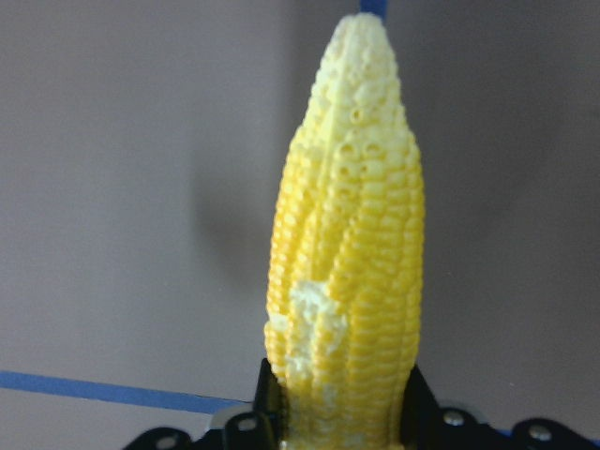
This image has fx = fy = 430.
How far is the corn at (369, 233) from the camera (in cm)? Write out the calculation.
Physical span: about 4.4 cm
Edge pixels: (273, 228), (423, 237)
Apparent span = sqrt((423 - 273)^2 + (237 - 228)^2) = 150 px
Distance from the camera = focal length * physical span / apparent span = 430 * 4.4 / 150 = 12.6 cm
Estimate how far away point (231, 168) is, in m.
0.184
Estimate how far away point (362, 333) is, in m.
0.121
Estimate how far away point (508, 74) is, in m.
0.170
